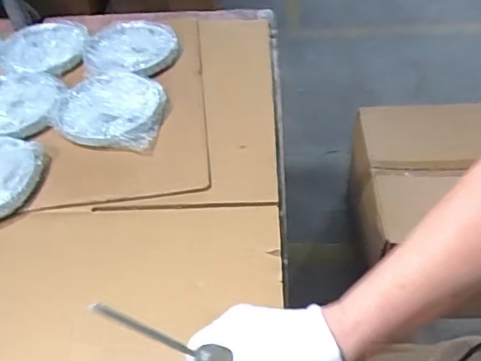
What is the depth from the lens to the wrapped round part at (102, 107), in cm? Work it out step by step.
Edges: (51, 113), (164, 112)
Real size across the line of sight: about 15.4 cm
Apparent size = sqrt((164 - 51)^2 + (113 - 112)^2) = 113 px
Focal length: about 490 px
Distance = focal length * real size / apparent size = 490 * 15.4 / 113 = 66.8 cm
